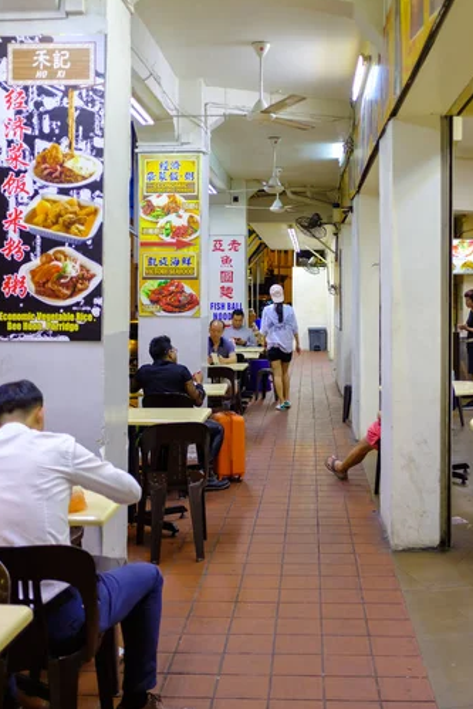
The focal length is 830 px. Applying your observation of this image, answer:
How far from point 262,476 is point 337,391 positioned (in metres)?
7.17

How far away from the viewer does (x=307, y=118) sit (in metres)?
10.6

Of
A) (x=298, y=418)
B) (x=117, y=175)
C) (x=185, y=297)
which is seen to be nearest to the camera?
(x=117, y=175)

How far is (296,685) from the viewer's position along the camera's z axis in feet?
11.5

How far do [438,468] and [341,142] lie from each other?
8.19 m

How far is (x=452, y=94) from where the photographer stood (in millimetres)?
4640

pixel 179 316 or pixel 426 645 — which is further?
pixel 179 316

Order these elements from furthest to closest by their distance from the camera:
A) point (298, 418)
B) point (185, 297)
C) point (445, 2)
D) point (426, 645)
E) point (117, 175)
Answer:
point (298, 418)
point (185, 297)
point (117, 175)
point (426, 645)
point (445, 2)

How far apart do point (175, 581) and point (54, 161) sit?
8.12 ft

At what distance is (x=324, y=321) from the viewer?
89.7ft

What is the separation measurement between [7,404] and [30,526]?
0.45m

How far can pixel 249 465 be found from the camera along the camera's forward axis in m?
8.24

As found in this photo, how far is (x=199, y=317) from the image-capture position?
369 inches

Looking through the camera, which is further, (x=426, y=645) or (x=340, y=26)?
(x=340, y=26)

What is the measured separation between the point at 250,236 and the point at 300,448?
1375cm

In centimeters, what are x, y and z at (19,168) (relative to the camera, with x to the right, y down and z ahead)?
(-117, -100, 446)

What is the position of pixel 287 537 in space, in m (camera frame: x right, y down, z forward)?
(0.35, 1.26, 5.72)

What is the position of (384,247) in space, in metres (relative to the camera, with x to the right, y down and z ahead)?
(1.01, -0.73, 5.65)

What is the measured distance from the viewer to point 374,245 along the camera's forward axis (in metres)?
8.96

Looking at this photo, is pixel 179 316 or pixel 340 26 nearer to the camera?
pixel 340 26

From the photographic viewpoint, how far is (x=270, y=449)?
904cm

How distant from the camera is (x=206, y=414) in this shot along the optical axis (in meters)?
5.99

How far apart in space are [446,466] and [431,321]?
941 millimetres
